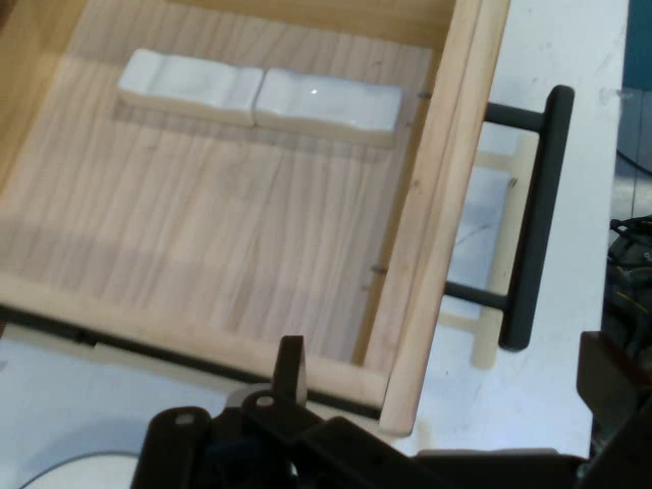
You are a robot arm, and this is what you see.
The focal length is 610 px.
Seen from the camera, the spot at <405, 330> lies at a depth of 326 millimeters.
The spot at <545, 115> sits 411 millimeters from the camera.
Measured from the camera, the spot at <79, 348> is 454 millimeters away.
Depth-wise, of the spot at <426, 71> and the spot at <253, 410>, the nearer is the spot at <253, 410>.
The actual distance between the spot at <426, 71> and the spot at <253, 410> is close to 401 millimeters.
